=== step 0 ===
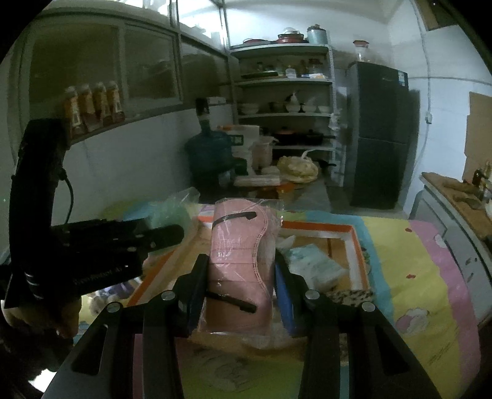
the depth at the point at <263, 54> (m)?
1.53m
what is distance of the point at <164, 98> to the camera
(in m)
0.92m
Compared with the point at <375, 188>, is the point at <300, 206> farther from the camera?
no
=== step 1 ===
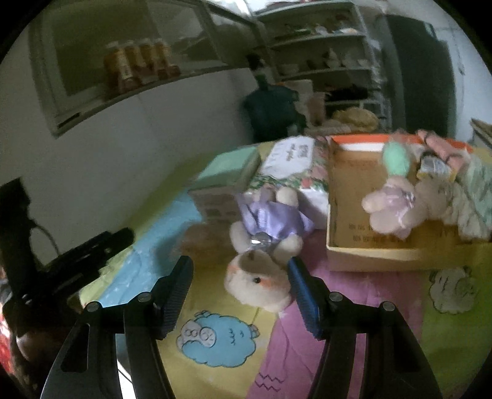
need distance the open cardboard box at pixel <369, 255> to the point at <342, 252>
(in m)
0.02m
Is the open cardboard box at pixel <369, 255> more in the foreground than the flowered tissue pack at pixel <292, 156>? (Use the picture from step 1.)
yes
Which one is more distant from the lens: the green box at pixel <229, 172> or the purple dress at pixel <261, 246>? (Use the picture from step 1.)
the green box
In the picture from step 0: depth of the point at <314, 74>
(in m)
1.44m
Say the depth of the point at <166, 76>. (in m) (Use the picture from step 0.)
0.89m
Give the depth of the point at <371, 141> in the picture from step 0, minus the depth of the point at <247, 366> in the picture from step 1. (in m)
1.25m
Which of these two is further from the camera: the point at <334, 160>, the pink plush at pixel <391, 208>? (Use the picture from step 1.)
the point at <334, 160>
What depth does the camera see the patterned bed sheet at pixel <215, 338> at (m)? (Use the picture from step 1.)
0.13m
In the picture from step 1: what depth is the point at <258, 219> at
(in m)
0.15m
